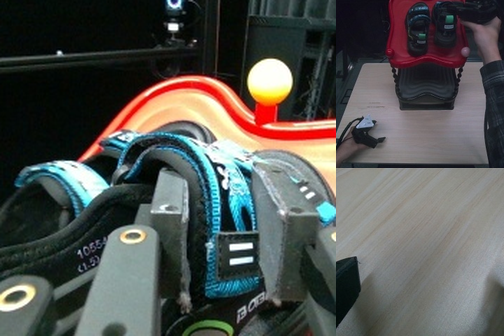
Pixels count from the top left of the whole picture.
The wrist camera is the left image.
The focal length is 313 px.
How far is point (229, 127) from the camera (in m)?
0.26
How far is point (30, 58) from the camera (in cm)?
100.8
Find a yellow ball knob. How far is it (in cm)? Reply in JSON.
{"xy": [270, 80], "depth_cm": 22.6}
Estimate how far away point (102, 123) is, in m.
1.32
